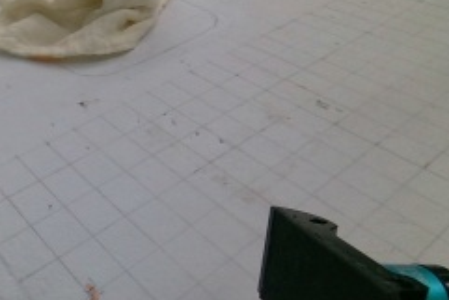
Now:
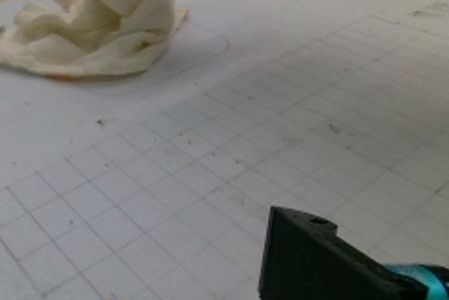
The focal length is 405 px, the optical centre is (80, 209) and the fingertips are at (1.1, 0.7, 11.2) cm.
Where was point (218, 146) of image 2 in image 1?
[202, 126]
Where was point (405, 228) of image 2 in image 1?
[390, 205]
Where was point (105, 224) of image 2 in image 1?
[84, 208]
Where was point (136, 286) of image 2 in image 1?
[114, 269]
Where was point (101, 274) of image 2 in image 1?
[79, 259]
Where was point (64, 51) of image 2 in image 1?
[46, 31]
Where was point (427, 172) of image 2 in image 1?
[416, 147]
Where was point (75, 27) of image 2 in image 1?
[57, 5]
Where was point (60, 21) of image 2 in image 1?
[42, 0]
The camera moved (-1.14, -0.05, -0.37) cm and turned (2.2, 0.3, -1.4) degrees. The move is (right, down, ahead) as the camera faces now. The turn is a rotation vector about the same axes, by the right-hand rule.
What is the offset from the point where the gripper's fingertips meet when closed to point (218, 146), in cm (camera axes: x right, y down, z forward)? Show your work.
Same point in image 1: (202, 126)
Lens distortion: small
Without the rotation = (202, 126) rotated by (-2.2, -0.3, 1.4) degrees = (201, 145)
Disparity in x = 201 - 218 = -17 px
Pixels from centre = 201 - 80 = 121 px
Depth = (focal length · move right - pixels from centre · move ahead) / disparity = (405 · (-1.14) - 121 · (-0.37)) / (-17) = (-461.7 - (-44.77)) / (-17) = -416.93 / (-17) = 24.5 cm
Right of the camera = (x - centre x) · depth / focal length = (218 - 80) · 24.5 / 405 = 8.3 cm
Down from the camera = (y - centre y) · depth / focal length = (146 - 209) · 24.5 / 405 = -3.8 cm
From the fingertips = (right, down, depth) - fingertips = (8.3, -3.8, 24.5) - (1.1, 0.7, 11.2) = (7.2, -4.5, 13.3) cm
Is that point where the fingertips would close? no
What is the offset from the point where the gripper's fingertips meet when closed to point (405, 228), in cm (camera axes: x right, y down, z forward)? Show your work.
Same point in image 1: (390, 205)
Lens distortion: small
Without the rotation = (390, 205) rotated by (-2.2, -0.3, 1.4) degrees = (387, 228)
Disparity in x = 387 - 405 = -18 px
Pixels from centre = 387 - 80 = 307 px
Depth = (focal length · move right - pixels from centre · move ahead) / disparity = (405 · (-1.14) - 307 · (-0.37)) / (-18) = (-461.7 - (-113.59)) / (-18) = -348.11 / (-18) = 19.3 cm
Right of the camera ≈ 15.7 cm
Down from the camera ≈ 0.9 cm
From the fingertips = (right, down, depth) - fingertips = (15.7, 0.9, 19.3) - (1.1, 0.7, 11.2) = (14.6, 0.2, 8.1) cm
Is that point where the fingertips would close? no
